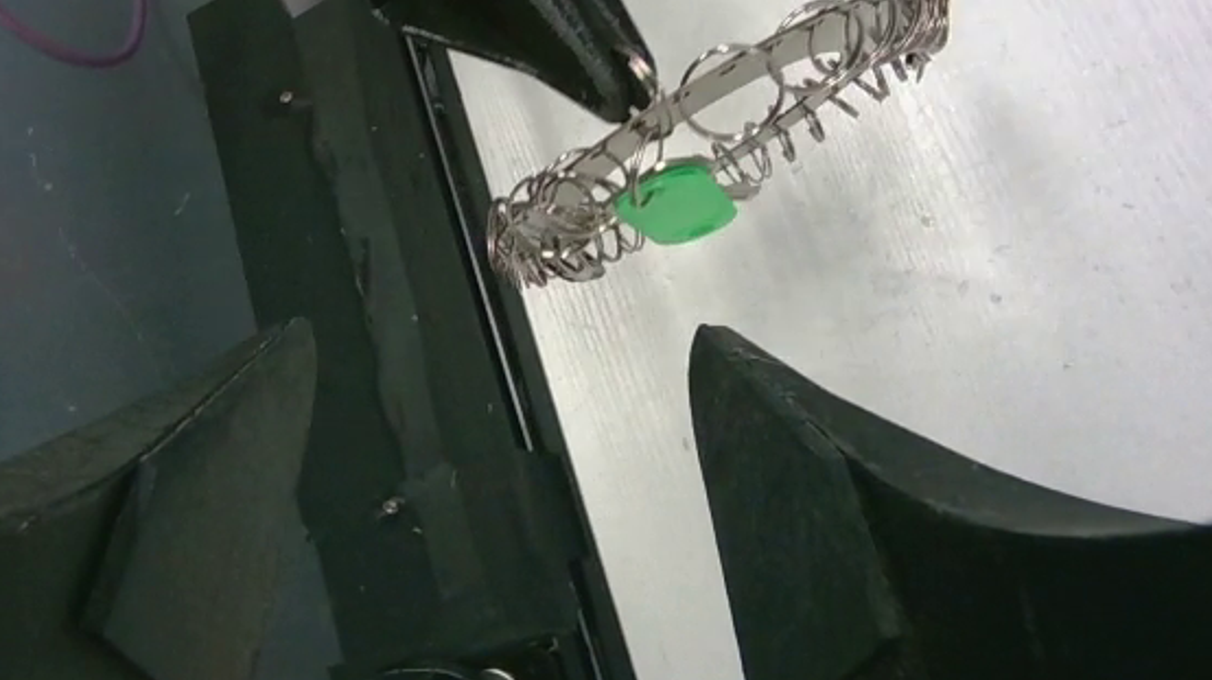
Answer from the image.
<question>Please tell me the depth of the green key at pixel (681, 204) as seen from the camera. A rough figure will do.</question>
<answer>about 7 in</answer>
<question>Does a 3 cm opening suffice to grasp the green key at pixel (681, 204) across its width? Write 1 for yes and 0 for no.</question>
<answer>1</answer>
